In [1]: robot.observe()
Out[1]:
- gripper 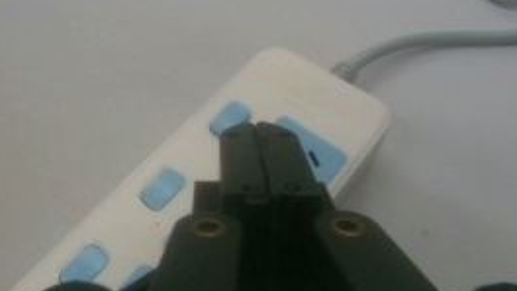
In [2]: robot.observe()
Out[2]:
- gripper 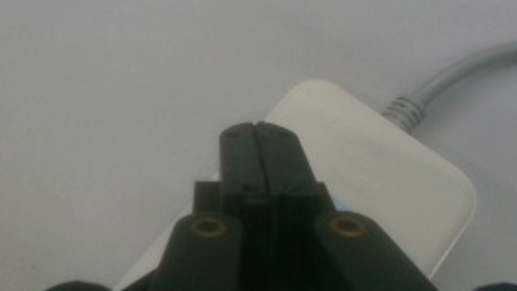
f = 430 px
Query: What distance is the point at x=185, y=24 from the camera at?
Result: 19.6 cm
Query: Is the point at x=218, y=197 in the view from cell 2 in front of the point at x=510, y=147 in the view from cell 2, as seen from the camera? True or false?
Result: True
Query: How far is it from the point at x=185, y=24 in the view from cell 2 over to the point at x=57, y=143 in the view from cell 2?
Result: 7.9 cm
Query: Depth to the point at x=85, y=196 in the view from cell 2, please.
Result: 17.0 cm
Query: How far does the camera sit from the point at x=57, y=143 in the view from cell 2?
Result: 17.7 cm
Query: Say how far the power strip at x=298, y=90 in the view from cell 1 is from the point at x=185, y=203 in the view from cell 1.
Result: 7.4 cm
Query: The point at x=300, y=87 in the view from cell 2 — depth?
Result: 15.5 cm
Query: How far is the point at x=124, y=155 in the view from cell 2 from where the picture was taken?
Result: 17.6 cm
